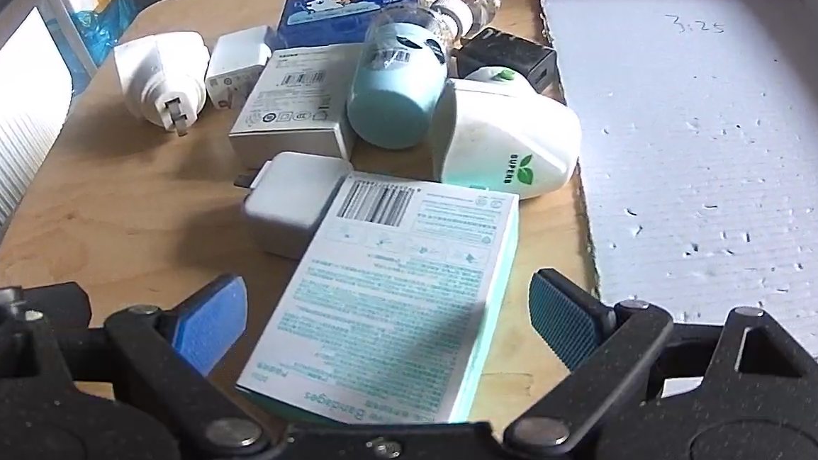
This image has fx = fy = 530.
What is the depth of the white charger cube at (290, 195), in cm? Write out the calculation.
Actual size ≈ 4.6 cm
Opposite edges: (260, 247), (315, 155)
Size in the image = √((315 − 260)² + (247 − 155)²) = 107 px
Distance from the camera = focal length × actual size ÷ size in the image = 530 × 4.6 ÷ 107 = 22.8 cm
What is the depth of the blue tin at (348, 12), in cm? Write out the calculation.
Actual size ≈ 8.8 cm
Opposite edges: (276, 25), (418, 0)
Size in the image = √((418 − 276)² + (25 − 0)²) = 144 px
Distance from the camera = focal length × actual size ÷ size in the image = 530 × 8.8 ÷ 144 = 32.4 cm
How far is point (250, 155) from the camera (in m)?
0.262
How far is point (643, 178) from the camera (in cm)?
21.9
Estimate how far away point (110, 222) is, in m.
0.261
